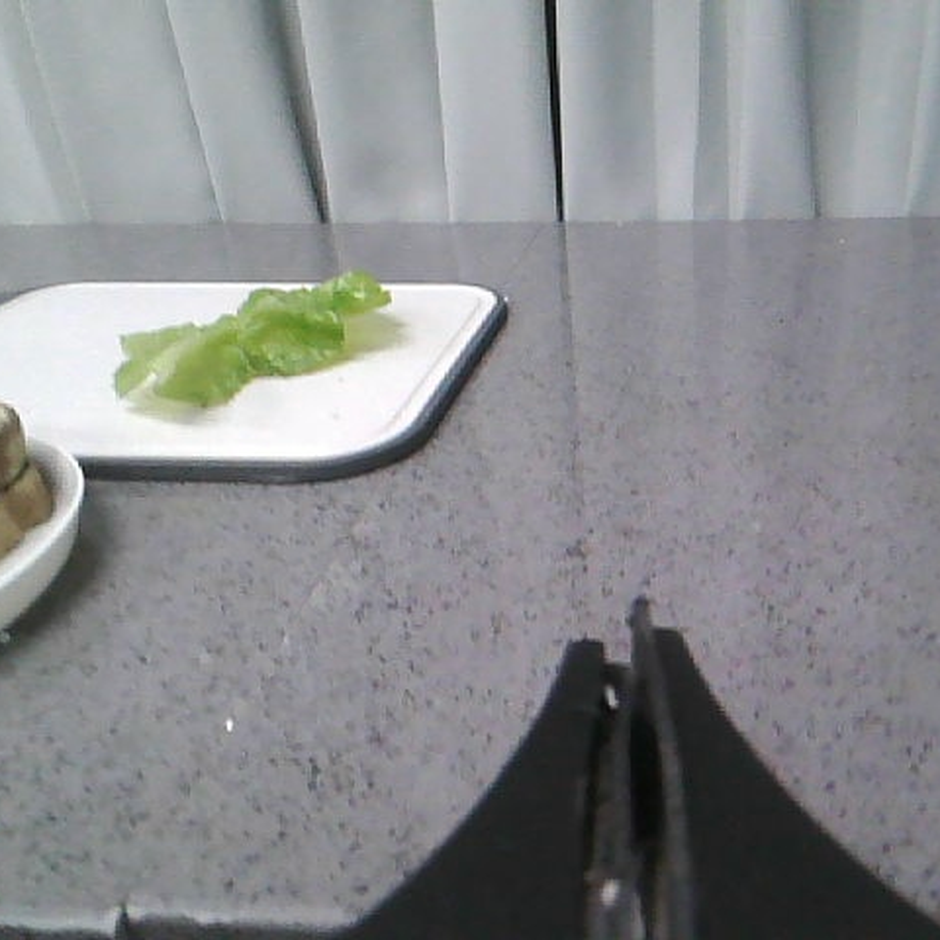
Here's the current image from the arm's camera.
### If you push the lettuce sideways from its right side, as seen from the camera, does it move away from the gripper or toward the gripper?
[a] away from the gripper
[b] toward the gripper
[a]

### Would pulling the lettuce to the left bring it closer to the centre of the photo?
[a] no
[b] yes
[a]

